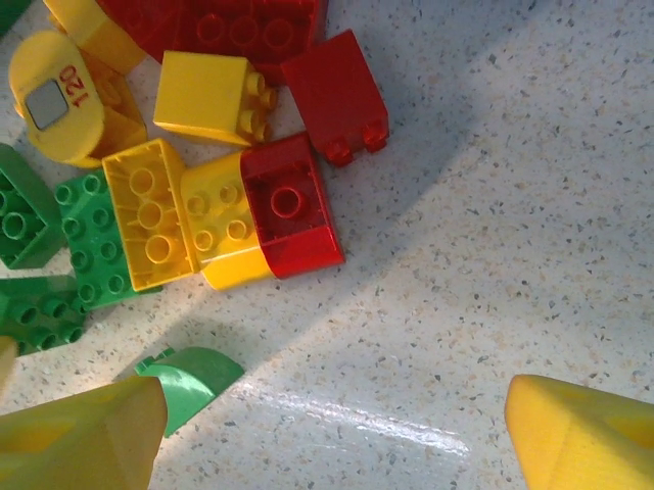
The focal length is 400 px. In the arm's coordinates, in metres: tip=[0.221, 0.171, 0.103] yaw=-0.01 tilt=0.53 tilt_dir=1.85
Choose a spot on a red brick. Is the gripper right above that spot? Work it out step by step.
Red brick: pixel (291, 209)
Going straight down, the gripper lands at: (367, 333)
Gap right in the picture ≈ -0.030 m
Gap up in the picture ≈ 0.056 m
Picture right, in the arm's axes = (cos(yaw), sin(yaw)) = (cos(-0.01), sin(-0.01)) = (1.000, -0.010)
Picture up, in the arm's axes = (-sin(yaw), cos(yaw)) = (0.010, 1.000)
Move = gap right * picture right + gap up * picture up = -0.030 * (1.000, -0.010) + 0.056 * (0.010, 1.000) = (-0.029, 0.056) m
Goal = tip + move = (0.221, 0.171) + (-0.029, 0.056) = (0.192, 0.227) m
Length of the move = sqrt((-0.029)^2 + 0.056^2) = 0.063 m
Lined up (within 0.02 m)? 0.063 >= 0.02, so no
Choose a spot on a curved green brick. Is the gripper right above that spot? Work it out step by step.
Curved green brick: pixel (189, 383)
Going straight down, the gripper lands at: (367, 333)
Gap right in the picture ≈ -0.071 m
Gap up in the picture ≈ -0.017 m
Picture right, in the arm's axes = (cos(yaw), sin(yaw)) = (cos(-0.01), sin(-0.01)) = (1.000, -0.010)
Picture up, in the arm's axes = (-sin(yaw), cos(yaw)) = (0.010, 1.000)
Move = gap right * picture right + gap up * picture up = -0.071 * (1.000, -0.010) + (-0.017) * (0.010, 1.000) = (-0.071, -0.016) m
Goal = tip + move = (0.221, 0.171) + (-0.071, -0.016) = (0.150, 0.155) m
Length of the move = sqrt((-0.071)^2 + (-0.016)^2) = 0.073 m
Lined up (within 0.02 m)? 0.073 >= 0.02, so no
